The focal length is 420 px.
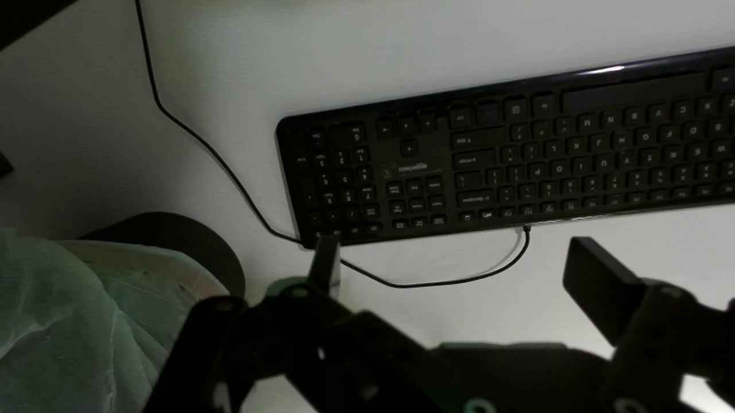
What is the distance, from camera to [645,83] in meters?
0.35

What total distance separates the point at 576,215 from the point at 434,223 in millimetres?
132

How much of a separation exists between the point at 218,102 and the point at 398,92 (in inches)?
6.72

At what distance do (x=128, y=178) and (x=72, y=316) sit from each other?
0.791ft

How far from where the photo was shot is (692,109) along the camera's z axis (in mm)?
351

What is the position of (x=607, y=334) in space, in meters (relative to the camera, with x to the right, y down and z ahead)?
(0.075, 0.040, 0.134)

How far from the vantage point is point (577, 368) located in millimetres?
89

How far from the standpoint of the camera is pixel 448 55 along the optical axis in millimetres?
364

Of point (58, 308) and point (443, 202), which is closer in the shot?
point (58, 308)

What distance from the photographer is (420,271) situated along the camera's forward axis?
1.517ft

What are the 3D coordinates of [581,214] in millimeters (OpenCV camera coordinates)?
(198, 6, 395)

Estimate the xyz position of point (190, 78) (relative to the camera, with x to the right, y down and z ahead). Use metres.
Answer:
(-0.168, -0.121, 0.392)

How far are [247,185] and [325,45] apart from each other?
162 millimetres

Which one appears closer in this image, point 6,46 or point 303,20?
point 303,20

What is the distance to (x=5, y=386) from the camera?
0.655ft

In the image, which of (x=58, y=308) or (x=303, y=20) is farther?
(x=303, y=20)

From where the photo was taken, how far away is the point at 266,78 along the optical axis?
386 mm

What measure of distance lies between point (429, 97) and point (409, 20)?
2.58 inches

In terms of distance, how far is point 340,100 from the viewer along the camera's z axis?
1.275ft

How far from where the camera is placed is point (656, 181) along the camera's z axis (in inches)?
14.74

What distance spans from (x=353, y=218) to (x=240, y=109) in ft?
0.49

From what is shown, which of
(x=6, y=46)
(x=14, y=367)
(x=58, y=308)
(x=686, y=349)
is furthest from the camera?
(x=6, y=46)

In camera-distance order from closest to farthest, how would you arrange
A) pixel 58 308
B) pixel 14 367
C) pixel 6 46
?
pixel 14 367, pixel 58 308, pixel 6 46
